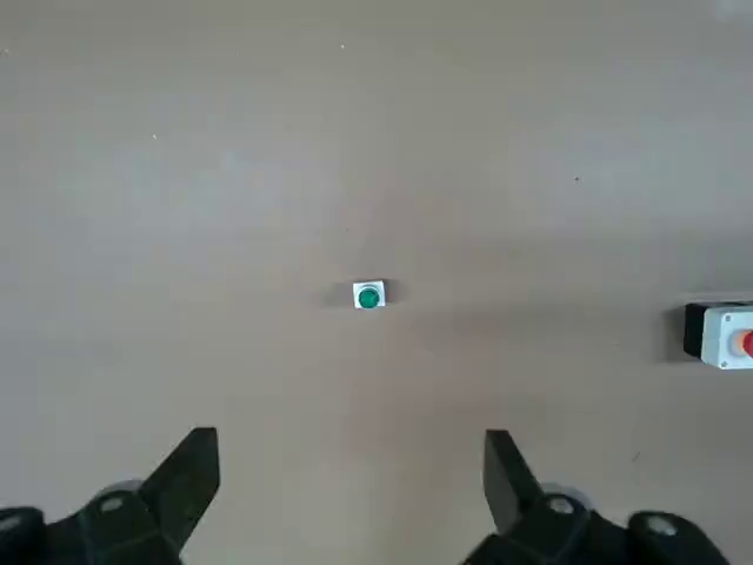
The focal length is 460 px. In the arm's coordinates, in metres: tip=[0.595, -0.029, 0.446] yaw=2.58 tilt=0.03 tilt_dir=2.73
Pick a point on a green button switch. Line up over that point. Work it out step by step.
Green button switch: pixel (368, 294)
Going straight down, the gripper lands at: (368, 291)
Error right in the image ≈ 0.001 m
Error up in the image ≈ -0.003 m
Image right, in the arm's axes = (cos(yaw), sin(yaw)) = (cos(2.58), sin(2.58)) = (-0.846, 0.533)
Image up, in the arm's axes = (-sin(yaw), cos(yaw)) = (-0.533, -0.846)
Move = error right × image right + error up × image up = 0.001 × (-0.846, 0.533) + (-0.003) × (-0.533, -0.846) = (0.001, 0.003) m
Goal = tip + move = (0.595, -0.029) + (0.001, 0.003) = (0.596, -0.026) m
Length of the move = √(0.001² + 0.003²) = 0.003 m
Lined up to begin with (within 0.02 m)? 0.003 < 0.02, so yes
